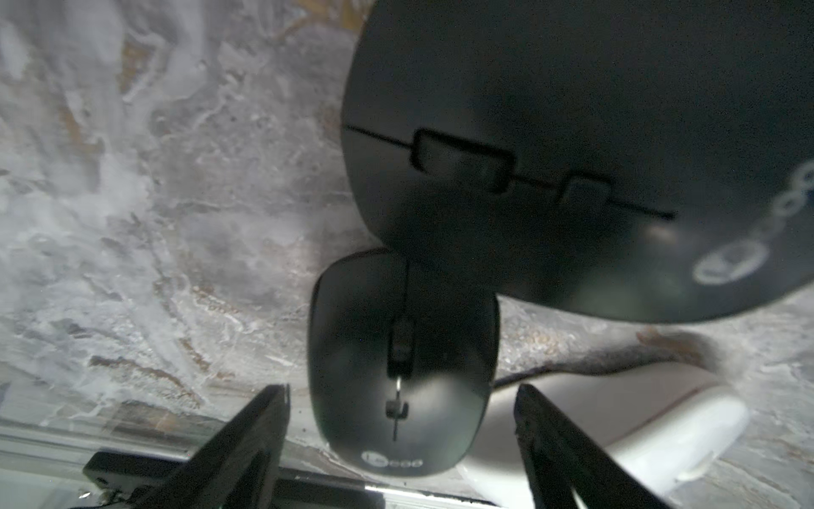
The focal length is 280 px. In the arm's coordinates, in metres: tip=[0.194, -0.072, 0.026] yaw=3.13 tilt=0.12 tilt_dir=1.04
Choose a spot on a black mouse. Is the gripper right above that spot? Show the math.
Black mouse: pixel (403, 365)
Where the gripper would land: (402, 403)
Error right in the picture: about 0.001 m
Error up in the picture: about 0.026 m
Picture right, in the arm's axes = (cos(yaw), sin(yaw)) = (cos(3.13), sin(3.13)) = (-1.000, 0.012)
Picture up, in the arm's axes = (-sin(yaw), cos(yaw)) = (-0.012, -1.000)
Move = error right * picture right + error up * picture up = 0.001 * (-1.000, 0.012) + 0.026 * (-0.012, -1.000) = (-0.001, -0.026) m
Goal = tip + move = (0.194, -0.072) + (-0.001, -0.026) = (0.193, -0.098) m
Length of the move = sqrt((-0.001)^2 + (-0.026)^2) = 0.026 m
Lined up (within 0.02 m)? 0.026 >= 0.02, so no
